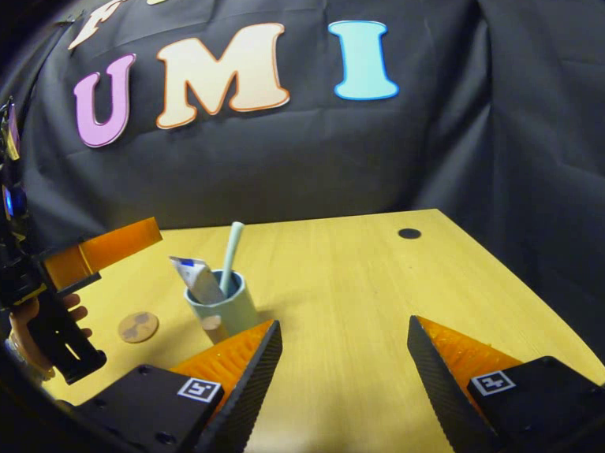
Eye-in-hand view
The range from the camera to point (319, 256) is 0.52 m.
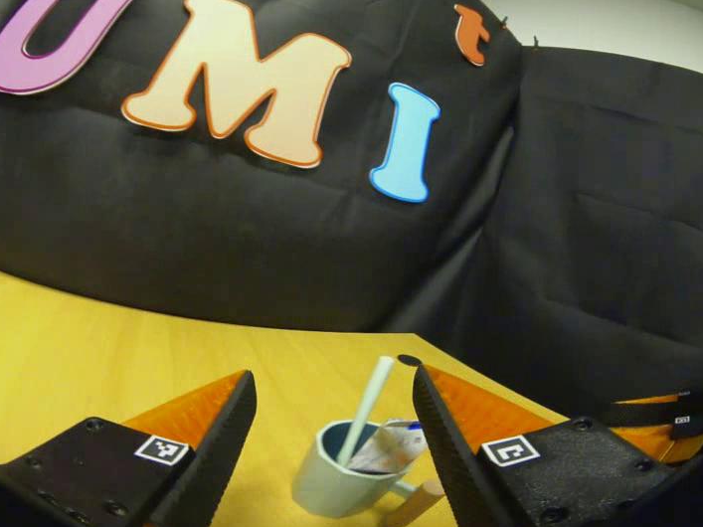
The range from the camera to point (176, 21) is 0.30 m.
